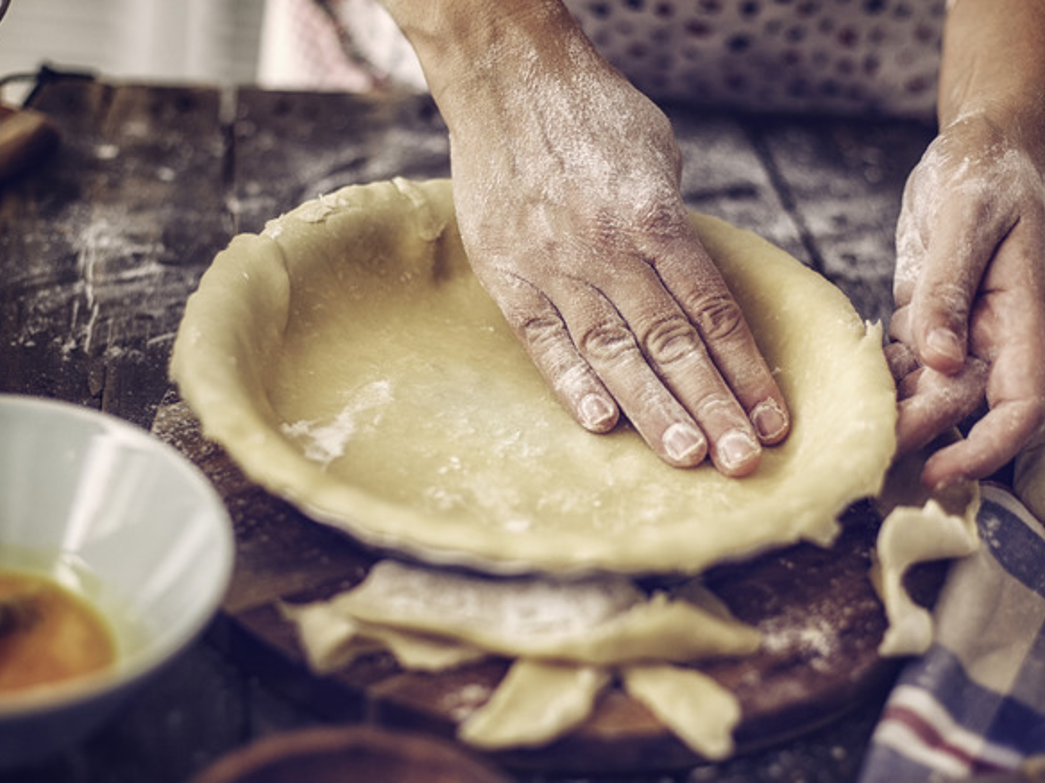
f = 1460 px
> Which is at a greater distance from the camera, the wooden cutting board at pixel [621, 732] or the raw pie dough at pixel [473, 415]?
The raw pie dough.
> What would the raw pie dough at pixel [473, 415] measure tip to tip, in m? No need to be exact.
Approx. 0.28 m.
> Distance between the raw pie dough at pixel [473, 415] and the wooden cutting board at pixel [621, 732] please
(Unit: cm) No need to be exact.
Approx. 16 cm.
